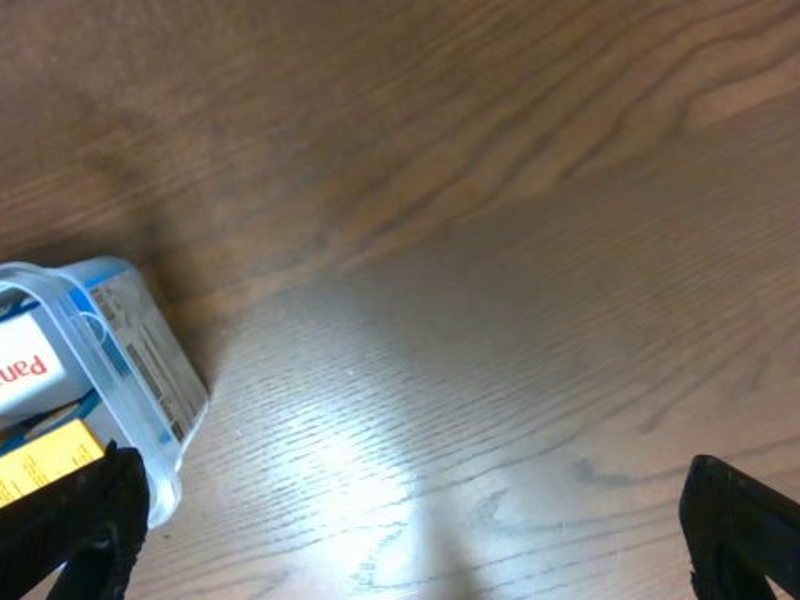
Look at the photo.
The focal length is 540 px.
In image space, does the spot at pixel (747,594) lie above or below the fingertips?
The spot at pixel (747,594) appears below the fingertips in the image.
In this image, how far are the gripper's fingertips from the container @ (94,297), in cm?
My estimate: 22.2 centimetres.
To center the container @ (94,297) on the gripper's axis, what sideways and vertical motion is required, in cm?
Move 15.2 centimetres to the left and 3.4 centimetres down.
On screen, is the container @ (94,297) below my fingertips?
No.
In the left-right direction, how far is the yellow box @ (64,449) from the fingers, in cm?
Roughly 16.2 centimetres to the left.
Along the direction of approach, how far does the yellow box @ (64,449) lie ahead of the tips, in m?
0.123 metres or so.
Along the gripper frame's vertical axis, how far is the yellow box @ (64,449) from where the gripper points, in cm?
Shift 9.5 centimetres down.
